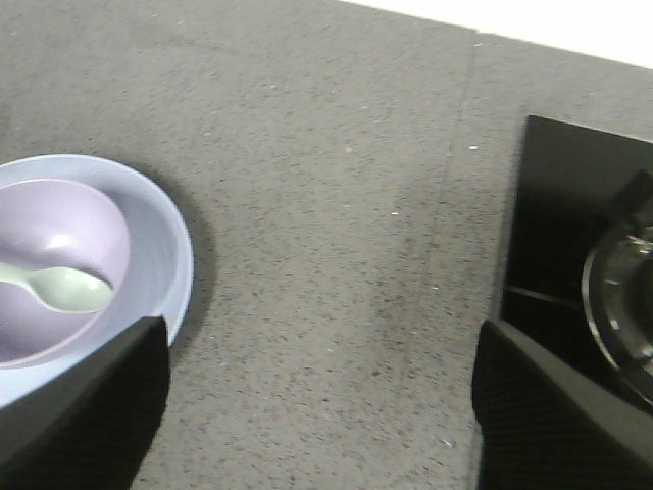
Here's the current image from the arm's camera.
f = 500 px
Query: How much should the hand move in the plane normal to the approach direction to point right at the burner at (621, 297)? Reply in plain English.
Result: The gripper should go 223 millimetres right and 114 millimetres down.
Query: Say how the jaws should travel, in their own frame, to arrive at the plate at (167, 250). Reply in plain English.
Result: The fingertips will meet the plate at (167, 250) after a gripper-frame move of 121 millimetres left, 84 millimetres down and 259 millimetres forward.
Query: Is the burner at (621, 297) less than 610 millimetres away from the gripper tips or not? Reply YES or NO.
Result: YES
